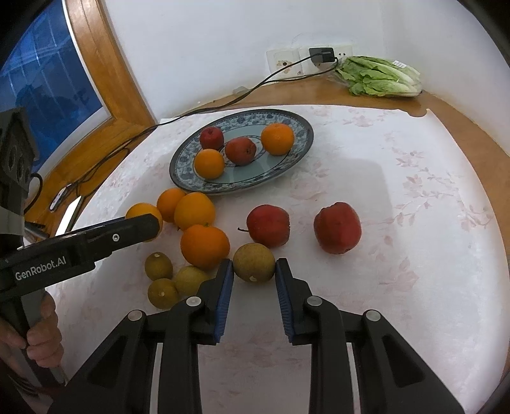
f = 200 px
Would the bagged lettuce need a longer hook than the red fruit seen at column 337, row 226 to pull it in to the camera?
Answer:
Yes.
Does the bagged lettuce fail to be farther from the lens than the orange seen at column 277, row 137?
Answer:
No.
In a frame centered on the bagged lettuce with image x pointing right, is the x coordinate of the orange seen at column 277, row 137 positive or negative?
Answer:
Negative.
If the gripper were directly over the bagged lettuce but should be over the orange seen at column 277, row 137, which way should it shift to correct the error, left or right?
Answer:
Left.
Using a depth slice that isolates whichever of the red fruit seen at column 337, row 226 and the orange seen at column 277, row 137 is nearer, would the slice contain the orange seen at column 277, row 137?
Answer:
No.
